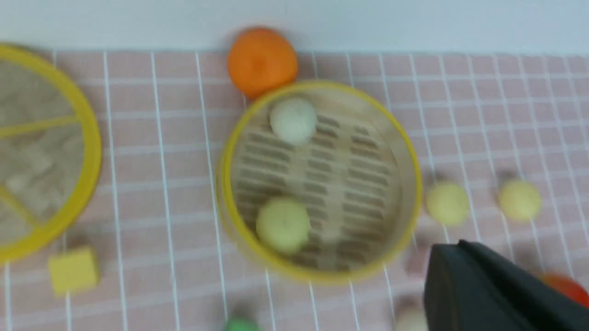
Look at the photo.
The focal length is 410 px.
Perspective aside, which is larger in reality, the yellow bun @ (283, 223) or the steamer basket @ (350, 173)?
Answer:
steamer basket
To reach the yellow bun in this image, which way should the steamer basket @ (350, 173) go vertically?
Answer:
down
